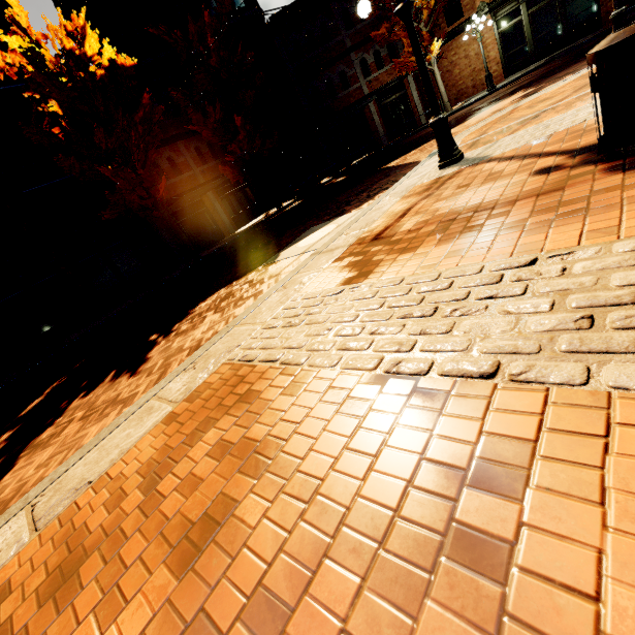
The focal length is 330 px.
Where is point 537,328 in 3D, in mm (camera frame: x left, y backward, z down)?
(-1123, -1705, 60)

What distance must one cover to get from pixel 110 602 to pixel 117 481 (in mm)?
1030

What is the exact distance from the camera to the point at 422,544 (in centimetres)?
114

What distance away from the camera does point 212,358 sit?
11.8 ft

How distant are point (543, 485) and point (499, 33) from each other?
26.9 meters

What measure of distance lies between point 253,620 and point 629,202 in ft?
10.8

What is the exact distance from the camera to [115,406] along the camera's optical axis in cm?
424

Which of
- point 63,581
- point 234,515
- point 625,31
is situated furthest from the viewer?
point 625,31

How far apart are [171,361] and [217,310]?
5.17 ft

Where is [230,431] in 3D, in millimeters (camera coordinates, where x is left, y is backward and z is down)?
(603, -2267, 787)

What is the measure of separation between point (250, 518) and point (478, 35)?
24486 millimetres

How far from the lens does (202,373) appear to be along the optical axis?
3.36 m

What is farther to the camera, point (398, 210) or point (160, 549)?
point (398, 210)

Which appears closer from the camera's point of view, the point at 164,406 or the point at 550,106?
the point at 164,406

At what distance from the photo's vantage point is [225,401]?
266cm

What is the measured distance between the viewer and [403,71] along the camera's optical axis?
20.3 meters

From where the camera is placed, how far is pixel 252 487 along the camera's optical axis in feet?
5.70

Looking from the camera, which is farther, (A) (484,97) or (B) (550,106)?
(A) (484,97)

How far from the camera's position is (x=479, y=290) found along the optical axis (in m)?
2.25

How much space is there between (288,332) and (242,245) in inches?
452

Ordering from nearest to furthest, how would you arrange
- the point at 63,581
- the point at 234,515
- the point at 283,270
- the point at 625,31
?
the point at 234,515
the point at 63,581
the point at 625,31
the point at 283,270

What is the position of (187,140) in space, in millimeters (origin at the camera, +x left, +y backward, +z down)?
(7795, -19748, -10521)

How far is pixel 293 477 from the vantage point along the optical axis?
1654mm
